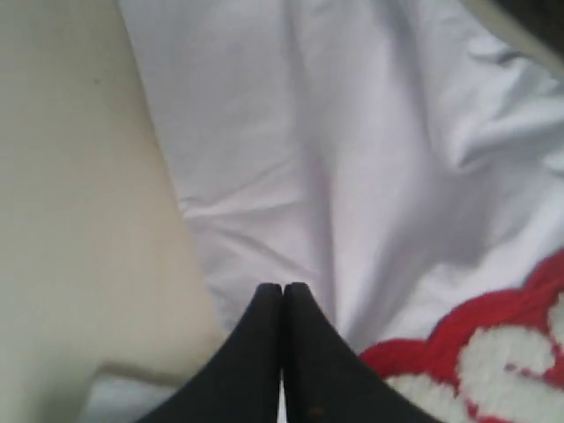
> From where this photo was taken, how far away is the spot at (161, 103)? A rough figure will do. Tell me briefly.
Close to 24 centimetres.
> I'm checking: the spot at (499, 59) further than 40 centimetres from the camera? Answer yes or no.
no
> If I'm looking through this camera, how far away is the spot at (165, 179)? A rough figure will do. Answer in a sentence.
It's about 22 centimetres away.
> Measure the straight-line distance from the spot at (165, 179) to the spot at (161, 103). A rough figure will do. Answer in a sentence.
It's about 5 centimetres.
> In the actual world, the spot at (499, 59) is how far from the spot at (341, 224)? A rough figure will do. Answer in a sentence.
That's roughly 13 centimetres.
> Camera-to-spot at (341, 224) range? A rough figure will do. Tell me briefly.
Close to 20 centimetres.
